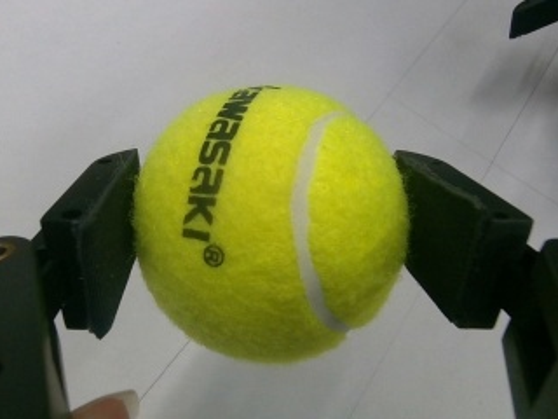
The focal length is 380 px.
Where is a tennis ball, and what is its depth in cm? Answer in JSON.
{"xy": [269, 222], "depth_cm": 7.6}
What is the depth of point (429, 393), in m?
0.212
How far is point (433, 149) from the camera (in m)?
0.287
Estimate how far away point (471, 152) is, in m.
0.290
